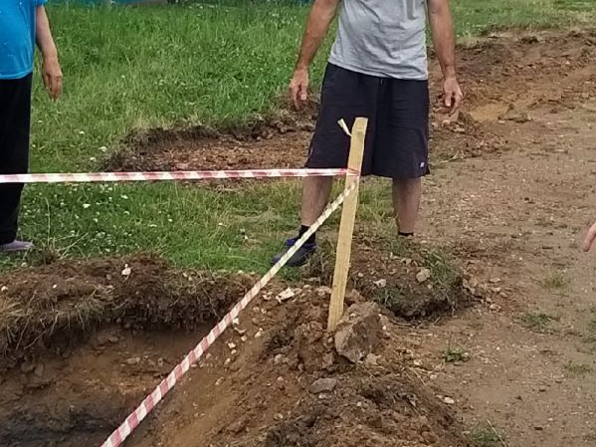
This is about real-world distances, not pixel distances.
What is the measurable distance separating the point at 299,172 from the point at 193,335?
775 mm

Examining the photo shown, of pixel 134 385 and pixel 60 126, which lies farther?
pixel 60 126

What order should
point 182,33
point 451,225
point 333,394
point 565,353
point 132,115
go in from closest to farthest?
point 333,394 → point 565,353 → point 451,225 → point 132,115 → point 182,33

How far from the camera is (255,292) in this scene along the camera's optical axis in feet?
14.8

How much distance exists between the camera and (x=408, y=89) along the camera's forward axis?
18.2 ft

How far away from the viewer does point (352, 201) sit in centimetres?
466

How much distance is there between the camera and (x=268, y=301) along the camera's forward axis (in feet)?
17.0

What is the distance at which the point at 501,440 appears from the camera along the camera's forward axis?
422 cm

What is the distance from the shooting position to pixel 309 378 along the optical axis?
14.9 feet

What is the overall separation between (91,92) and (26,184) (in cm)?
221

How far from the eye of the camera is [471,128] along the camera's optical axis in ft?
28.8

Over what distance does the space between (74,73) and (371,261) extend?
14.4 ft

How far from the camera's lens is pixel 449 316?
17.3 feet

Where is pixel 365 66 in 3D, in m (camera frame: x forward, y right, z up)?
(5.50, 0.27, 0.62)

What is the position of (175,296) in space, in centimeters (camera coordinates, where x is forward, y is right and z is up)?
(539, -46, -28)

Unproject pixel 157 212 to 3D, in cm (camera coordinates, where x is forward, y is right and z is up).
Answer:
(632, -62, 5)

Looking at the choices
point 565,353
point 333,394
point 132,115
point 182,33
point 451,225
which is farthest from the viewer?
point 182,33

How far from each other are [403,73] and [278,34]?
21.6ft

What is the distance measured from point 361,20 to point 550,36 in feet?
27.8

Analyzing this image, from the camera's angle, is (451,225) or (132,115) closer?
(451,225)

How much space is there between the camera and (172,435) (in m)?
4.69

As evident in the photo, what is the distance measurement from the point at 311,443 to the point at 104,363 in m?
1.59
